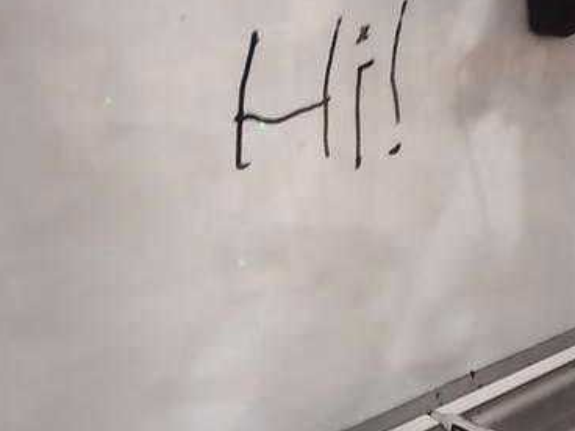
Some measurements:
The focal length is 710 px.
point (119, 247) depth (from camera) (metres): 0.372
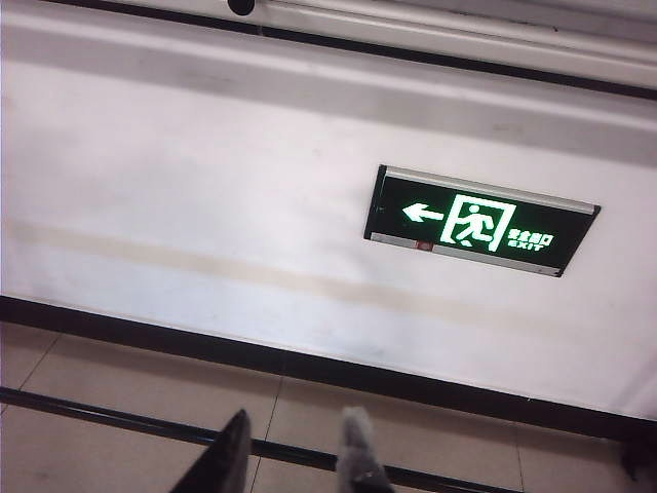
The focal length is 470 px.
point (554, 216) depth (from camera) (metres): 0.791
